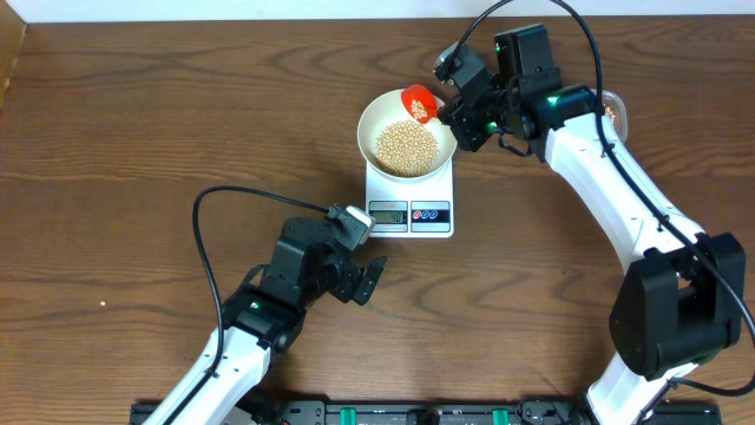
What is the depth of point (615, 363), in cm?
58.8
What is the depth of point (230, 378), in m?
0.528
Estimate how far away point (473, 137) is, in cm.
74.2
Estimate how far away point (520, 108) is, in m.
0.621
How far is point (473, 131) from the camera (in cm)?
74.0
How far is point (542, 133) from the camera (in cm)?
58.3
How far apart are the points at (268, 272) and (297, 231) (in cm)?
5.8
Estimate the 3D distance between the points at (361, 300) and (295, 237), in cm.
19.1
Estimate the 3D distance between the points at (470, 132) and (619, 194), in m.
0.273
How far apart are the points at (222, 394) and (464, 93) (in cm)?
49.4
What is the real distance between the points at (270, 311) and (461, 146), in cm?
35.0
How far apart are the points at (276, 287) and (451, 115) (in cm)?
32.1
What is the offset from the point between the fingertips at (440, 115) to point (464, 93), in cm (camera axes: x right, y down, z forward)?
2.4, -1.6, -7.8
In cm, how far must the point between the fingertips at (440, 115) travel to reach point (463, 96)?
8.5
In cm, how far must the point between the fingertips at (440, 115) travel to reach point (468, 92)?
9.0
